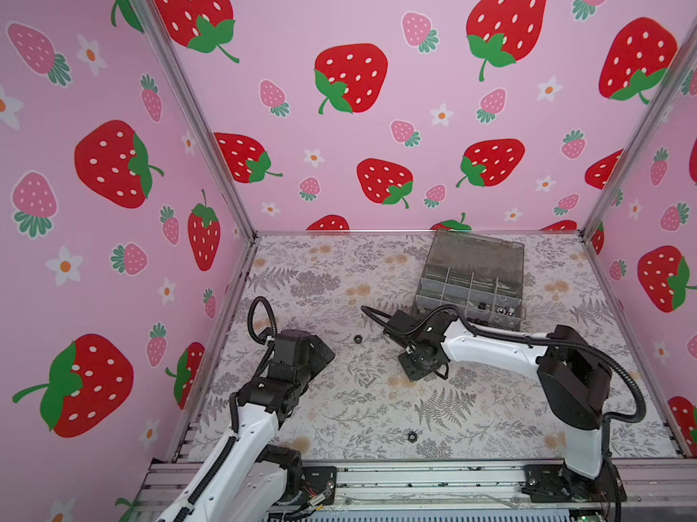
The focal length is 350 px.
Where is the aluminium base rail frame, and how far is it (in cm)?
(362, 486), 76.6 cm
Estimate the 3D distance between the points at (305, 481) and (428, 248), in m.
0.732
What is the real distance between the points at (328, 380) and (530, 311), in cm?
60.1
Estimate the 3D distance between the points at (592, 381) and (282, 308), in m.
0.827
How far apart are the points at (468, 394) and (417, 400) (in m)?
0.131
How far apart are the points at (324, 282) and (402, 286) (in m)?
0.242
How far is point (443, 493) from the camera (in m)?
0.746
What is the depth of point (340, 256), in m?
1.169
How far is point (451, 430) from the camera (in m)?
0.832
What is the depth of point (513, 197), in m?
1.169
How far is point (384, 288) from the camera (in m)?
1.088
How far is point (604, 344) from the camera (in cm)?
96.7
